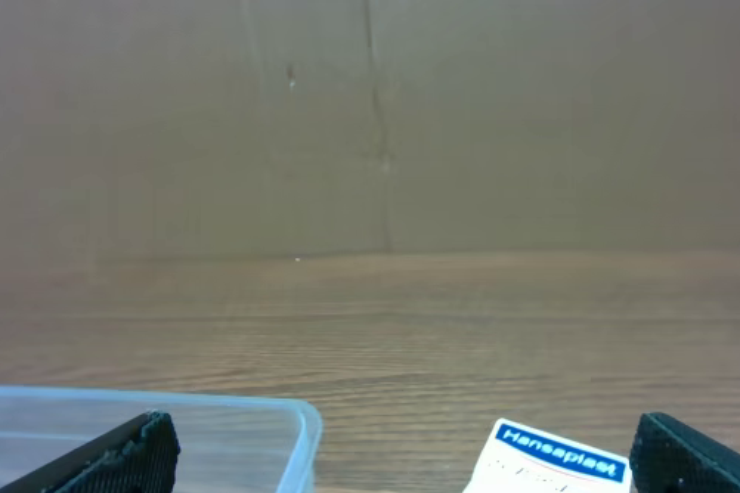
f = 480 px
Distance from the jaw tips to the container located at (3, 428) along the approach axis? 0.142 meters
left or right for the container located at (3, 428) left
